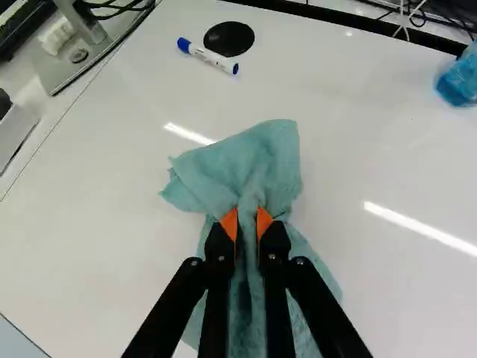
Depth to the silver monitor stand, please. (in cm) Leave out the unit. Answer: 38.4
